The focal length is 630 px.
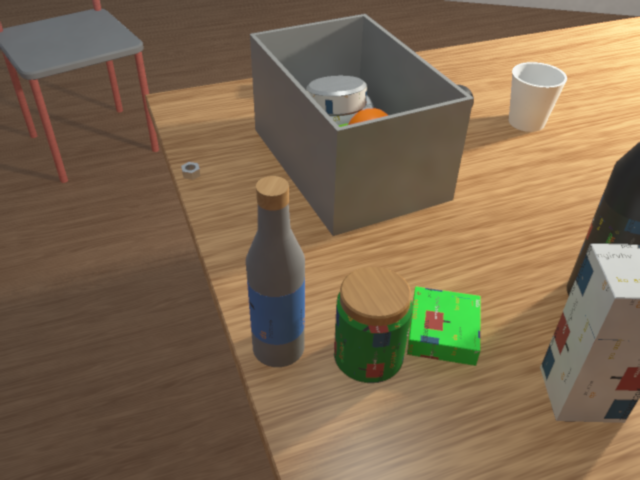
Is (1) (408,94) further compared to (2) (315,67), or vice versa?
(2) (315,67)

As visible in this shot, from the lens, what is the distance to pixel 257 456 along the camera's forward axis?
159.6 cm

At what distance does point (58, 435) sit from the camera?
1630mm

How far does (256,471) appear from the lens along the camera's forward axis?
5.139 feet

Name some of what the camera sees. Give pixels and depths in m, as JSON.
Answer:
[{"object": "bottle", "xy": [276, 279], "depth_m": 0.617}]

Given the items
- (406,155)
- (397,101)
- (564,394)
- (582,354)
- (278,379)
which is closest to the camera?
(582,354)

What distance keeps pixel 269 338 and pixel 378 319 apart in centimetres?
12.7

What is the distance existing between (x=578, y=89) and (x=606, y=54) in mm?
187

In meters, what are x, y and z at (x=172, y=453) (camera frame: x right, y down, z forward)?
(-0.373, 0.540, 1.598)

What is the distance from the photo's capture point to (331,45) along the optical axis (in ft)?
3.388

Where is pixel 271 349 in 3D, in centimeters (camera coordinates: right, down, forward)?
(-5.3, 11.9, 68.8)

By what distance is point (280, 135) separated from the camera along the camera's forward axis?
96.3 centimetres

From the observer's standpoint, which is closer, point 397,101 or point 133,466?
point 397,101

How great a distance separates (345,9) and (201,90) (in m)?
2.826

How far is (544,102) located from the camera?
41.08 inches

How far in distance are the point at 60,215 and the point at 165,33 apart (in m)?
1.570

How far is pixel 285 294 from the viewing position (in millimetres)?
633

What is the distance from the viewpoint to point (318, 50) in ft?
3.372
